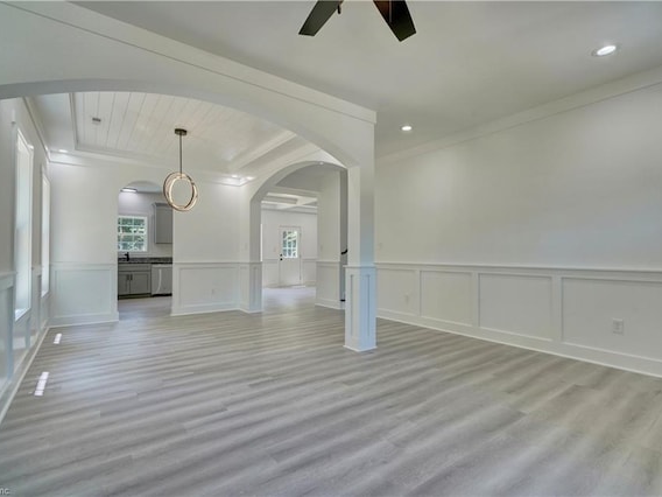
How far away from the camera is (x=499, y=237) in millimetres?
4034

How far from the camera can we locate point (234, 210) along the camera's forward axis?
263 inches

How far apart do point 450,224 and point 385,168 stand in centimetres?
160

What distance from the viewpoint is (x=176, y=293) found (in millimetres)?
6028

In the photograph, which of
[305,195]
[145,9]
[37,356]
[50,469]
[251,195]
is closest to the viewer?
[50,469]

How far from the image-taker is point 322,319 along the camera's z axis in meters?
5.50

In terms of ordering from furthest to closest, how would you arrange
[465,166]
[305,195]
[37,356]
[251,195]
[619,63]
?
1. [305,195]
2. [251,195]
3. [465,166]
4. [37,356]
5. [619,63]

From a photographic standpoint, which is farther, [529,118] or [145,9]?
[529,118]

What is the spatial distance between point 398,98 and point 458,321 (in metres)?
2.88

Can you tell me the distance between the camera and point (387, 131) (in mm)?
4366

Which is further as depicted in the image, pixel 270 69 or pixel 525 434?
pixel 270 69

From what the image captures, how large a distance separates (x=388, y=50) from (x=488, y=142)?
217cm

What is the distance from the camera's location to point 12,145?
252 centimetres

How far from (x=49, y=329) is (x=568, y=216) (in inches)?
260

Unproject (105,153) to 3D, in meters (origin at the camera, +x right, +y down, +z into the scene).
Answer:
(-3.41, -1.44, 5.25)

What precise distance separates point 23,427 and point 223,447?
1.29 metres

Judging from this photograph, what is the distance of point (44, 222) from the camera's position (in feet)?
15.1

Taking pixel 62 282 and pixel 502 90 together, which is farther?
pixel 62 282

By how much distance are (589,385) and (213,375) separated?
3.10 metres

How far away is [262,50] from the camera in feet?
8.63

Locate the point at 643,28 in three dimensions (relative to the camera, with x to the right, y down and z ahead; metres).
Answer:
(2.22, -1.56, 2.32)

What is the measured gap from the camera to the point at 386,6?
171cm

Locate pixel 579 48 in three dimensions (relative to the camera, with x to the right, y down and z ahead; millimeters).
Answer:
(1935, -1552, 2550)
